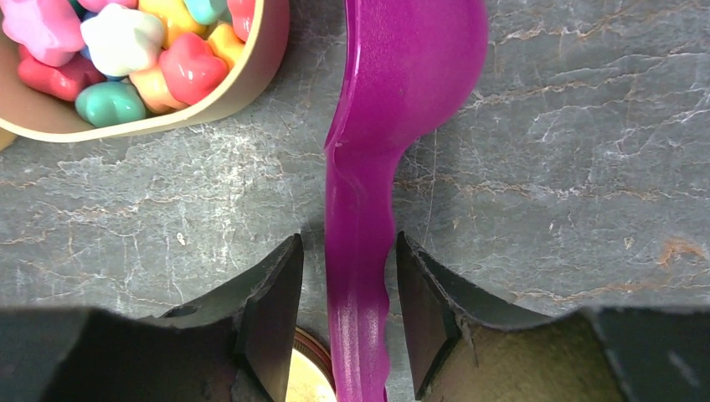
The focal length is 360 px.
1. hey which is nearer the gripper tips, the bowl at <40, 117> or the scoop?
the scoop
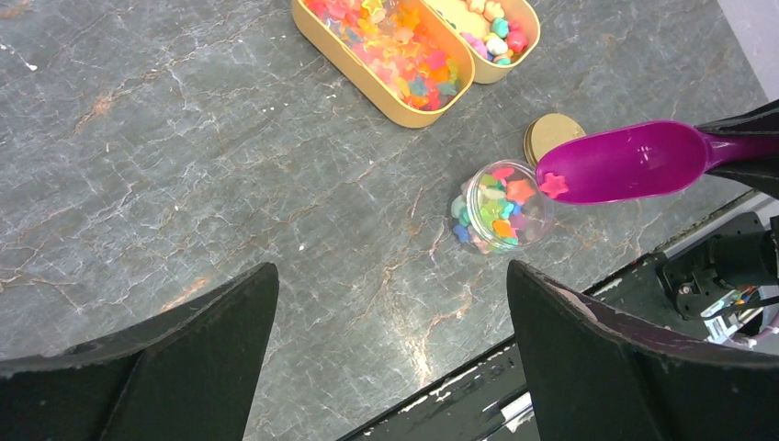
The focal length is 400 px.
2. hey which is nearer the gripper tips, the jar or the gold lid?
the jar
